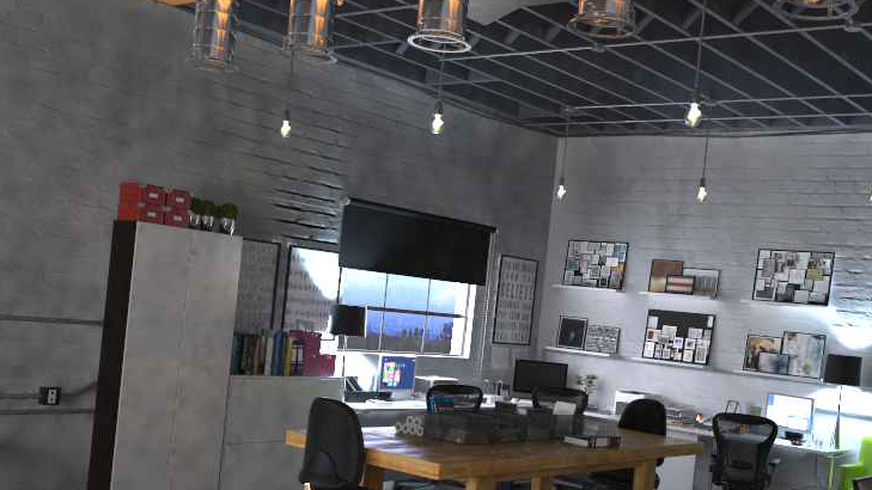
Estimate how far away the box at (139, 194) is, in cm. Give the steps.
Edges: (119, 192), (165, 196)
Physical span ≈ 31.4 cm
Span in the image = √((165 - 119)² + (196 - 192)²) = 46 px
Focal length ≈ 1060 px
Distance from the camera = focal length · physical span / span in the image = 1060 · 31.4 / 46 = 723.6 cm
